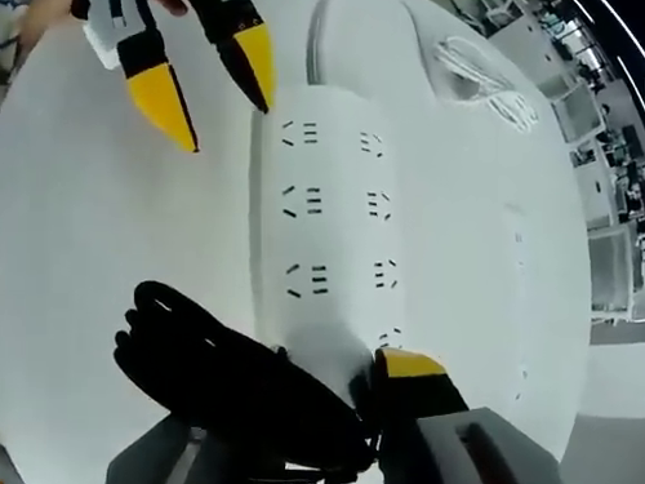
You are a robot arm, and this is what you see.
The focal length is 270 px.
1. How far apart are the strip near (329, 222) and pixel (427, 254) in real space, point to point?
I get 109 mm.
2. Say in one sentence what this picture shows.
A gripper with black and yellow fingers is at a bundle of black cable beside a white power strip on a white table.
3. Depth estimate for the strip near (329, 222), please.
Its depth is about 165 mm.
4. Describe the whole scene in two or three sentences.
A white power strip with rows of sockets lies on a white table, with a bundle of black cable in front of it. Black and yellow gripper fingers appear at the bottom and at the top left, and a coiled white cable lies near the top right. Beyond the table on the right is a cluttered room with pale furniture.
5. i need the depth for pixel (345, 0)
It's roughly 245 mm from the lens.
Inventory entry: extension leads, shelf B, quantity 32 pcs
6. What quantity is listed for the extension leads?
32 pcs
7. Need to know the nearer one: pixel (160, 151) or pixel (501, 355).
Should be pixel (160, 151).
